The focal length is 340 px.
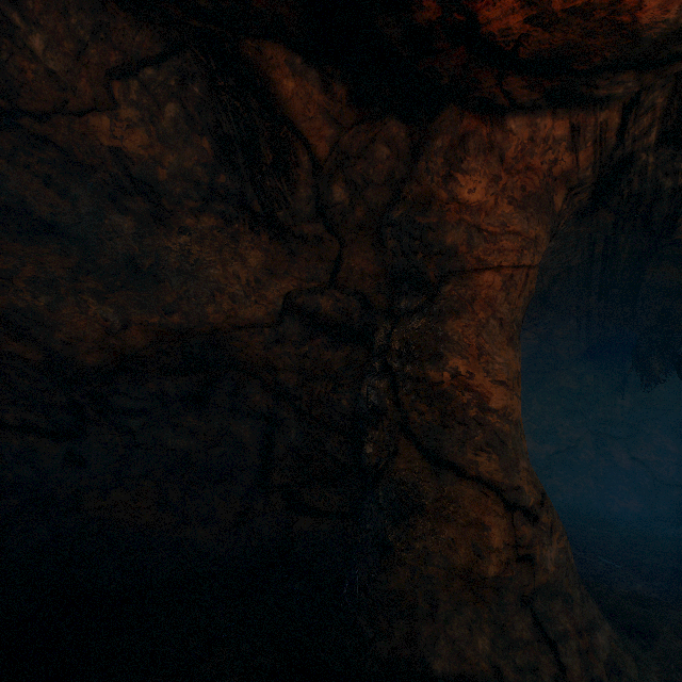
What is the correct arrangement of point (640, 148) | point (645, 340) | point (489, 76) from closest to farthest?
1. point (489, 76)
2. point (640, 148)
3. point (645, 340)

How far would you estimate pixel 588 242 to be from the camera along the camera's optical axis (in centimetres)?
538

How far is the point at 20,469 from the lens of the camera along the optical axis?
340 cm

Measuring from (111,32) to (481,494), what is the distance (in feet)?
17.8

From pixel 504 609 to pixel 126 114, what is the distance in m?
5.82

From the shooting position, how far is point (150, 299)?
381cm

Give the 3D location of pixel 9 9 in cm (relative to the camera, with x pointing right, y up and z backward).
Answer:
(-287, 287, -295)

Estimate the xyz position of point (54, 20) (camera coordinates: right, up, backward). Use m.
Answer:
(-2.57, 2.87, -3.06)

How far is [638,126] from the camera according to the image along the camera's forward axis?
10.8ft

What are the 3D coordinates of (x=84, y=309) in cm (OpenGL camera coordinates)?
(-265, 32, -352)

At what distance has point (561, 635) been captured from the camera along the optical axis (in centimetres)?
269

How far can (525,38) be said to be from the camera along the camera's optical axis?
261 cm

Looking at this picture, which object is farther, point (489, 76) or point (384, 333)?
point (384, 333)

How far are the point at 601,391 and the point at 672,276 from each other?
22.4 feet

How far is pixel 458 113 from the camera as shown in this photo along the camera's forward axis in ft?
10.8

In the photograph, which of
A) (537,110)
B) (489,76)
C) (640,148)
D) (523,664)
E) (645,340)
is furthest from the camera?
(645,340)

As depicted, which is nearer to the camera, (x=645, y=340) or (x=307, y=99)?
(x=307, y=99)

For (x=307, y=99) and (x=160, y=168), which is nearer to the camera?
(x=307, y=99)

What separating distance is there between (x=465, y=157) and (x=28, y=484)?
5.46m

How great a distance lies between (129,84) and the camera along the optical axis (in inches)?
135

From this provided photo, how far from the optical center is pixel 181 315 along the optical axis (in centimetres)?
383

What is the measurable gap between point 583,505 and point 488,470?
961 cm

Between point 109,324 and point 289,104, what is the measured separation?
296cm
